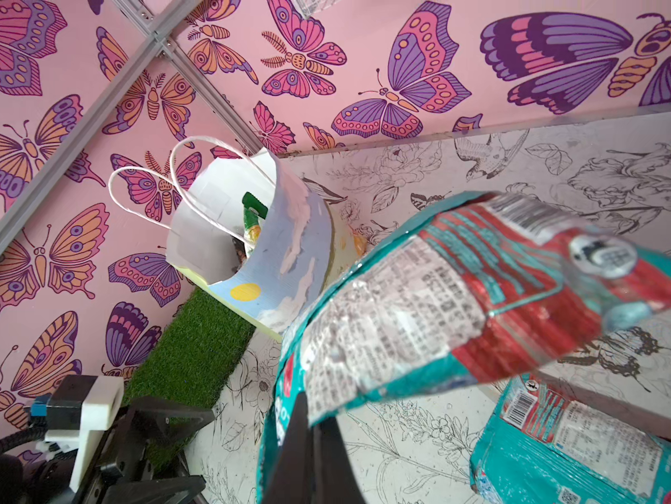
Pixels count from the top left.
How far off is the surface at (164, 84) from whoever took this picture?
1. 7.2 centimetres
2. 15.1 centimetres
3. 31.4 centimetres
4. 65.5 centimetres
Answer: 4
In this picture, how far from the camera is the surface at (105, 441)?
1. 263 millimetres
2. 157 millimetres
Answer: 1
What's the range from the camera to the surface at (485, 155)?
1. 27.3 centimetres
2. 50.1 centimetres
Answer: 2
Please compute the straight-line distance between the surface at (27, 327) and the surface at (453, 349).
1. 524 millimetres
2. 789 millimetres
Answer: 2
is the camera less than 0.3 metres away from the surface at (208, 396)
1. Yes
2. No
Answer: 2
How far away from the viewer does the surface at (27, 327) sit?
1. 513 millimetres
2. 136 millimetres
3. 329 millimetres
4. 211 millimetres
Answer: 1
